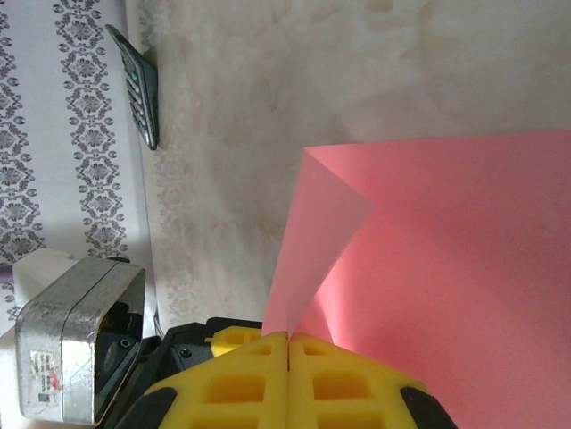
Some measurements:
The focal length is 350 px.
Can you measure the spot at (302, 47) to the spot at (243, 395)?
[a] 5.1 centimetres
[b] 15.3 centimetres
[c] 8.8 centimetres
b
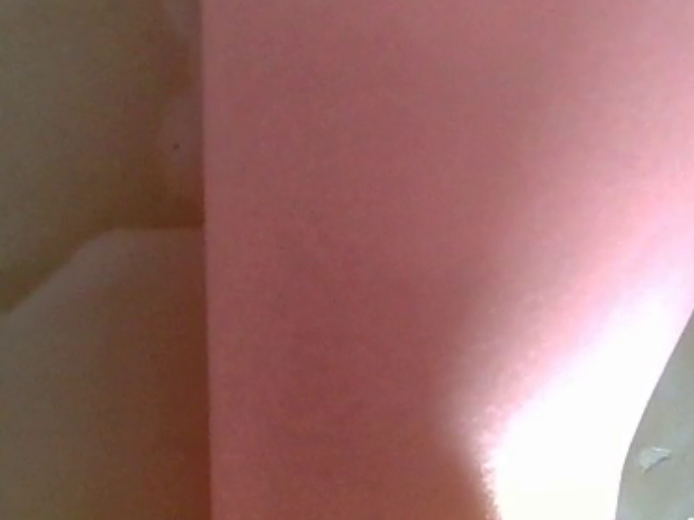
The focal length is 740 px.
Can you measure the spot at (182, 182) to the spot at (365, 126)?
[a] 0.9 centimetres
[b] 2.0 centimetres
b
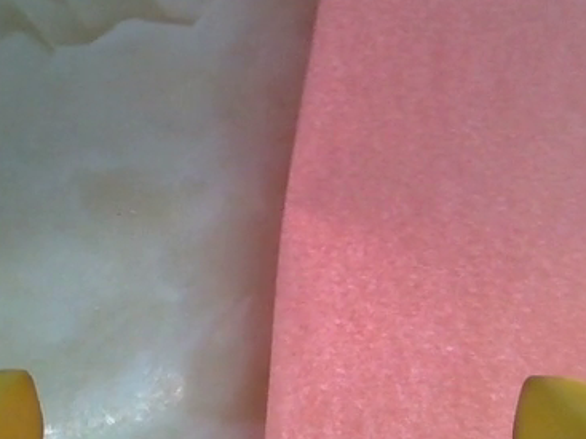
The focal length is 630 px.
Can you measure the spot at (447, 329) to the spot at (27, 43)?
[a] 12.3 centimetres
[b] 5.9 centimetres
a
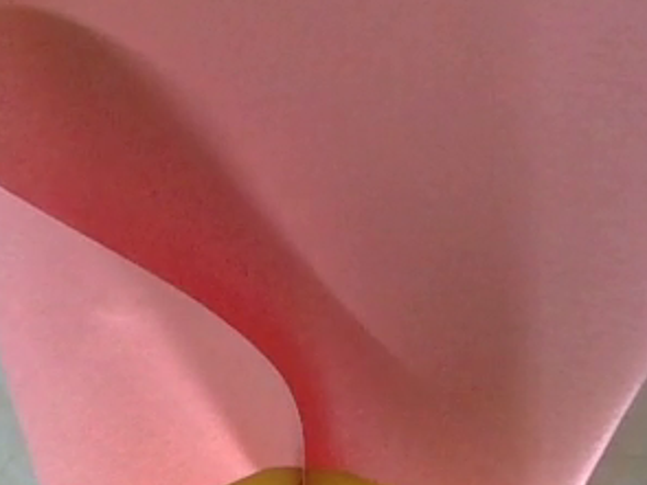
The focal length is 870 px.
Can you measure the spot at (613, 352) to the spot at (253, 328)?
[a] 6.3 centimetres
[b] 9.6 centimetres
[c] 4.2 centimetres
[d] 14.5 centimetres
c
